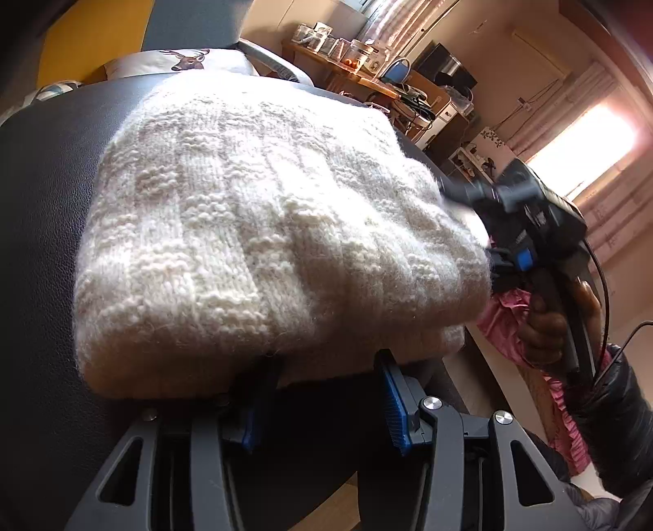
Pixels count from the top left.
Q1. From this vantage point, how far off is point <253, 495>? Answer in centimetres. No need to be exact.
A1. ~11cm

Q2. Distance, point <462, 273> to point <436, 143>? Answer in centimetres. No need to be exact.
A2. ~272cm

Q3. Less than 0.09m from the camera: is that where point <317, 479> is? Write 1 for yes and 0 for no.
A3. 0

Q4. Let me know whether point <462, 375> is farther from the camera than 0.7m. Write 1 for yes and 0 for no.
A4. 1

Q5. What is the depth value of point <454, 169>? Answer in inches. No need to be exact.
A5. ~84in

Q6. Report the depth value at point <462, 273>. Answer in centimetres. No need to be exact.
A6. ~11cm

